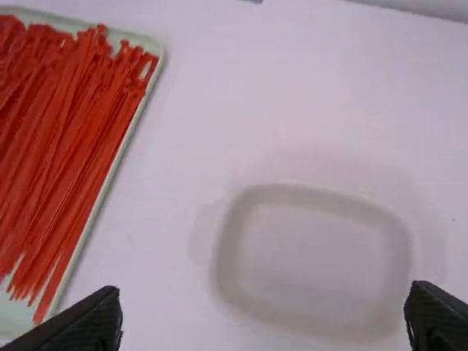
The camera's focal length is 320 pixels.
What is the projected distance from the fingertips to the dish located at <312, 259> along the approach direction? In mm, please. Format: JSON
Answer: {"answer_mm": 199}
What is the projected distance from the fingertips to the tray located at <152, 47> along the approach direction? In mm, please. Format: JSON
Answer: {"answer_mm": 382}
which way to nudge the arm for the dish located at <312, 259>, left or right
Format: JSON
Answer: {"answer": "right"}
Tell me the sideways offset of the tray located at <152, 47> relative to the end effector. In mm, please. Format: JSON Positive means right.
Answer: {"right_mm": -148}
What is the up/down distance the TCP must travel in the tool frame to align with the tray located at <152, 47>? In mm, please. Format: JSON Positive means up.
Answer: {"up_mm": 51}
